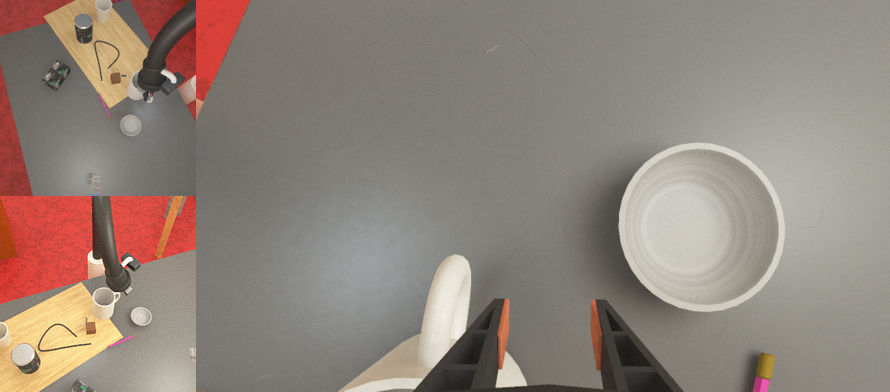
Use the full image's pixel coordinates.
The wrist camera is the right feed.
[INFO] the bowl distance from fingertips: 6.1 in
